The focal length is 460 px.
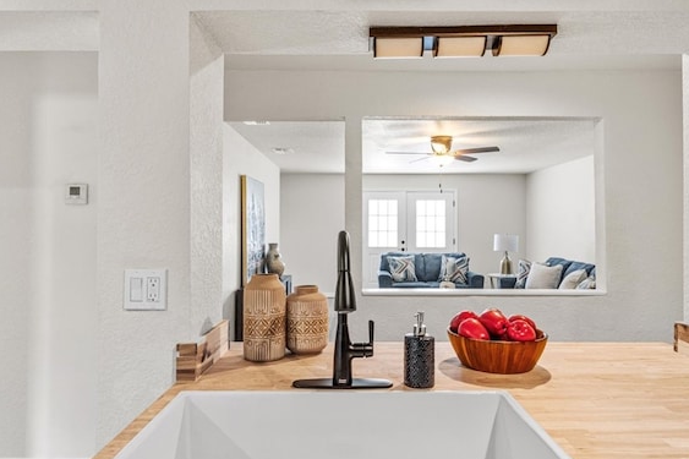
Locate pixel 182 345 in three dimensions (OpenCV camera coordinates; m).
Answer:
(-0.44, 0.32, 1.25)

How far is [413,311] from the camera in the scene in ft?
11.0

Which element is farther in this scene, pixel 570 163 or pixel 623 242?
pixel 570 163

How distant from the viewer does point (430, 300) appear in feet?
11.1

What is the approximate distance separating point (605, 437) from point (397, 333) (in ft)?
8.08

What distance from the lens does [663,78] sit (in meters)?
3.43

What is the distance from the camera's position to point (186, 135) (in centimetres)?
128

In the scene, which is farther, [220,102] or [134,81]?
[220,102]

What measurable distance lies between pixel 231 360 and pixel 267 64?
7.85 feet

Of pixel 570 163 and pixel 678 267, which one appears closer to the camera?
pixel 678 267

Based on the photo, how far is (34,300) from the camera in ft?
7.52

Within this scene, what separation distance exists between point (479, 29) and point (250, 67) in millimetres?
2248

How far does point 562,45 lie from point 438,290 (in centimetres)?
215

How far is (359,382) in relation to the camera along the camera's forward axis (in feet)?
3.89

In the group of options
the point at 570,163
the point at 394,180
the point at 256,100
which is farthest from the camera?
the point at 394,180

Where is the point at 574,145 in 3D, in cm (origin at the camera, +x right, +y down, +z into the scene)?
(282, -104, 584)

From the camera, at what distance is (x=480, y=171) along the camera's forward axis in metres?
8.70

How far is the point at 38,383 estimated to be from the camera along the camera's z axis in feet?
7.54

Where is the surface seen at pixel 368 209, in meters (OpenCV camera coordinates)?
(0.46, -0.37, 8.89)

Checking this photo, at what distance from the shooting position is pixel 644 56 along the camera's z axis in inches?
122

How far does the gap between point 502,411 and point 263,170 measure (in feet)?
18.7

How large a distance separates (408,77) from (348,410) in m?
2.77

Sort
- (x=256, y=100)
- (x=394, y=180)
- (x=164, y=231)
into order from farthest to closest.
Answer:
1. (x=394, y=180)
2. (x=256, y=100)
3. (x=164, y=231)
